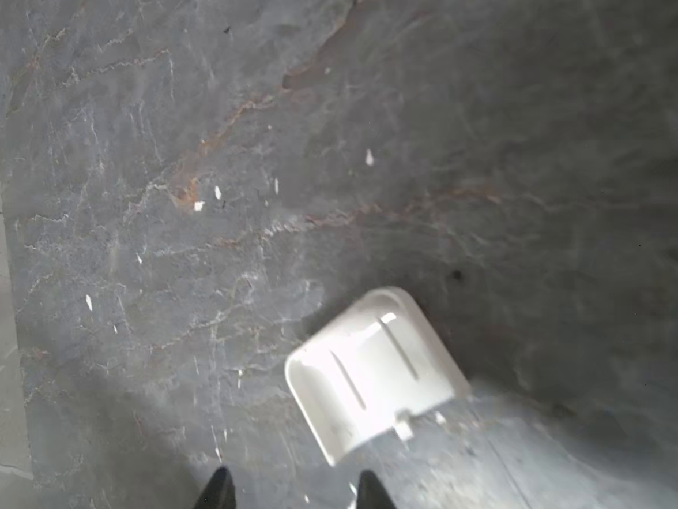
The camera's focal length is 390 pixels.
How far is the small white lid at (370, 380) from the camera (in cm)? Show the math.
True size ≈ 4.4 cm
Endpoints: (332, 321), (408, 438)
Size in the image = √((408 - 332)² + (438 - 321)²) = 140 px
Depth = focal length · true size / size in the image = 390 · 4.4 / 140 = 12.3 cm
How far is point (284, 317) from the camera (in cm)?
15.4
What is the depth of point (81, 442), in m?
0.289
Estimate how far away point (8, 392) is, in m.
0.423
